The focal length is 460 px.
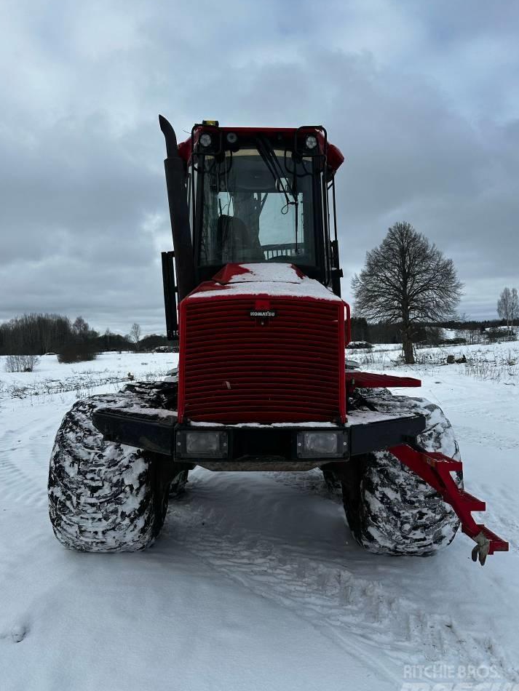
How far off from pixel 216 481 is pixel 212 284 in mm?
2784

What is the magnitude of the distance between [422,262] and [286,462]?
25.6 m

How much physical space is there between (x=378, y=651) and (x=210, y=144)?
3.53 meters

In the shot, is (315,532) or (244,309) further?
(315,532)

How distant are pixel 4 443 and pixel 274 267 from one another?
6130mm

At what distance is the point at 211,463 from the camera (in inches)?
107

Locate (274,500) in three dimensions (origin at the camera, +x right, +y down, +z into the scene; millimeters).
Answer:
(153, 1541, 4555)

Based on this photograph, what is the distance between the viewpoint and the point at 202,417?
8.94 ft

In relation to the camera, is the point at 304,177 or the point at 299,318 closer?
the point at 299,318

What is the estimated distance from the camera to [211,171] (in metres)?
3.70

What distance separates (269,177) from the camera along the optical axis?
3.73 m

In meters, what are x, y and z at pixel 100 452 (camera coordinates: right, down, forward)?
(-1.08, 0.73, 3.12)

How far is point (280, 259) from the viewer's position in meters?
3.71

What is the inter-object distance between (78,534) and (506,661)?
2.59 metres

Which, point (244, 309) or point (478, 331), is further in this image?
point (478, 331)

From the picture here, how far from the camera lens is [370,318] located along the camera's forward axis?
26.5m

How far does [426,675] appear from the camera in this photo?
221 centimetres

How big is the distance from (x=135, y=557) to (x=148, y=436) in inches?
44.8

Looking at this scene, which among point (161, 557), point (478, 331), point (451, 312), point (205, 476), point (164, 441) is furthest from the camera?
point (478, 331)

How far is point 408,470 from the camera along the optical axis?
3.10 m

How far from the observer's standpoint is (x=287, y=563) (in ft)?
10.8

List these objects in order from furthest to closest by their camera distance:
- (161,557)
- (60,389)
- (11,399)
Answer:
(60,389) > (11,399) > (161,557)

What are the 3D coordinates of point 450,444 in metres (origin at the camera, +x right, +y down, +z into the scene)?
(1.33, 0.69, 3.18)
